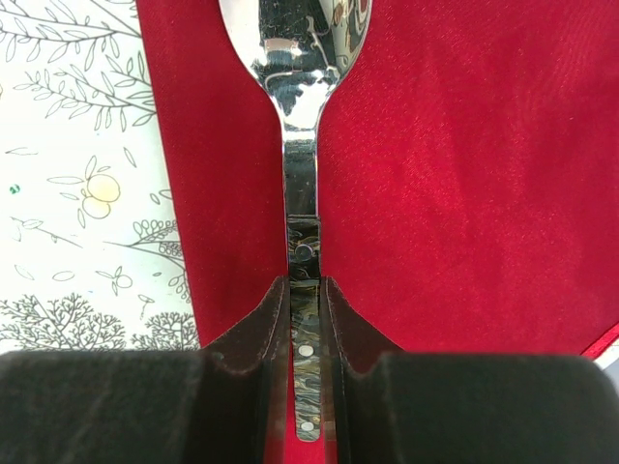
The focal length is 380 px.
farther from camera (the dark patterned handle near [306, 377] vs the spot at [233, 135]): The dark patterned handle near [306, 377].
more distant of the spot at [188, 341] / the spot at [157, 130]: The spot at [188, 341].
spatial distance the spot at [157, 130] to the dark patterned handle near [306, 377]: 11.0 cm.
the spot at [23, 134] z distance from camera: 11.4 cm.
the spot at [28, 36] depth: 10.4 cm.
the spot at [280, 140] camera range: 13.1 cm.
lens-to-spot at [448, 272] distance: 17.5 cm.
